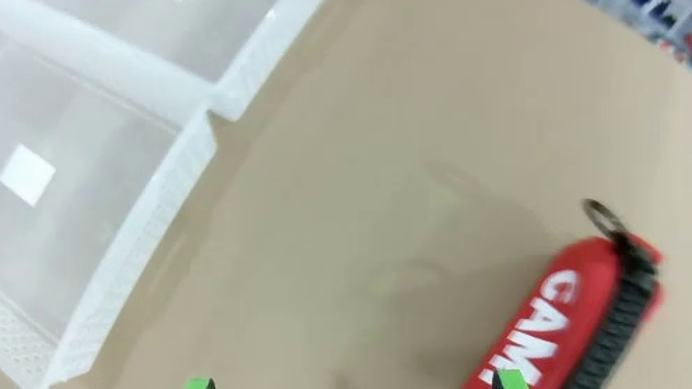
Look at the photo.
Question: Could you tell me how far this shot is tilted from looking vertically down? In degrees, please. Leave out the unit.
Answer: 15

